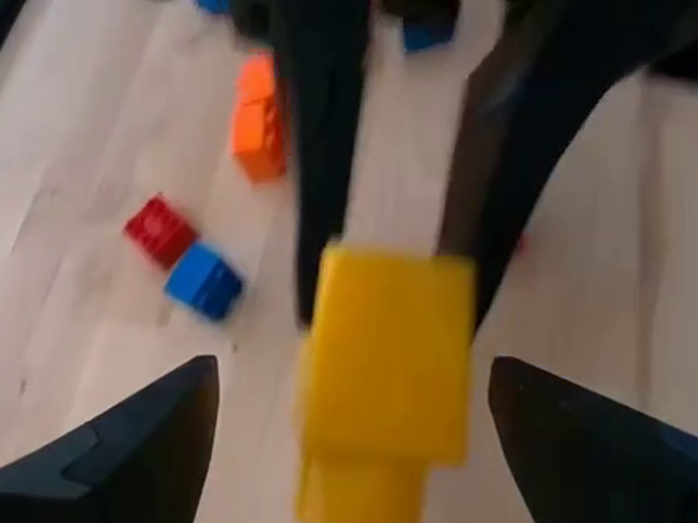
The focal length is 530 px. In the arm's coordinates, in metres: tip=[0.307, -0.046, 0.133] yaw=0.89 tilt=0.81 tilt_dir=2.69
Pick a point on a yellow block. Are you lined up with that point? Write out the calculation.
Yellow block: pixel (384, 379)
Going straight down, the gripper lands at: (352, 388)
Error right in the image ~ 0.008 m
Error up in the image ~ -0.003 m
Image right, in the arm's axes = (cos(yaw), sin(yaw)) = (cos(0.89), sin(0.89)) = (0.629, 0.777)
Image up, in the arm's axes = (-sin(yaw), cos(yaw)) = (-0.777, 0.629)
Move = error right * image right + error up * image up = 0.008 * (0.629, 0.777) + (-0.003) * (-0.777, 0.629) = (0.007, 0.004) m
Goal = tip + move = (0.307, -0.046) + (0.007, 0.004) = (0.314, -0.042) m
Length of the move = sqrt(0.007**2 + 0.004**2) = 0.008 m
Lined up (within 0.02 m)? 0.008 < 0.02, so yes
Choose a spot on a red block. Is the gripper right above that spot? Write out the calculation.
Red block: pixel (157, 227)
Going straight down, the gripper lands at: (352, 388)
Error right in the image ~ -0.127 m
Error up in the image ~ 0.135 m
Image right, in the arm's axes = (cos(yaw), sin(yaw)) = (cos(0.89), sin(0.89)) = (0.629, 0.777)
Image up, in the arm's axes = (-sin(yaw), cos(yaw)) = (-0.777, 0.629)
Move = error right * image right + error up * image up = -0.127 * (0.629, 0.777) + 0.135 * (-0.777, 0.629) = (-0.185, -0.014) m
Goal = tip + move = (0.307, -0.046) + (-0.185, -0.014) = (0.122, -0.060) m
Length of the move = sqrt((-0.185)**2 + (-0.014)**2) = 0.186 m
Lined up (within 0.02 m)? 0.186 >= 0.02, so no
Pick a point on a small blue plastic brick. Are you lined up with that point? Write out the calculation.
Small blue plastic brick: pixel (204, 284)
Going straight down, the gripper lands at: (352, 388)
Error right in the image ~ -0.090 m
Error up in the image ~ 0.089 m
Image right, in the arm's axes = (cos(yaw), sin(yaw)) = (cos(0.89), sin(0.89)) = (0.629, 0.777)
Image up, in the arm's axes = (-sin(yaw), cos(yaw)) = (-0.777, 0.629)
Move = error right * image right + error up * image up = -0.090 * (0.629, 0.777) + 0.089 * (-0.777, 0.629) = (-0.126, -0.014) m
Goal = tip + move = (0.307, -0.046) + (-0.126, -0.014) = (0.181, -0.060) m
Length of the move = sqrt((-0.126)**2 + (-0.014)**2) = 0.127 m
Lined up (within 0.02 m)? 0.127 >= 0.02, so no
